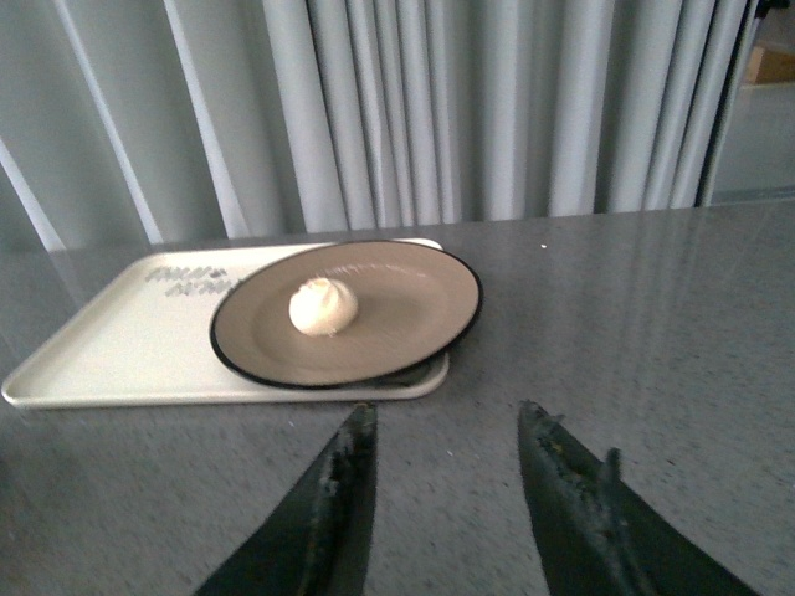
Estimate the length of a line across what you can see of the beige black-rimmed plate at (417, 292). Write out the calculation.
Real size ≈ 21.9 cm
Edges: (211, 340), (480, 286)
Apparent size = √((480 − 211)² + (340 − 286)²) = 274 px
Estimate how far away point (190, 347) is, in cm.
46.2
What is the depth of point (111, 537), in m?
0.30
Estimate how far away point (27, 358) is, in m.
0.48
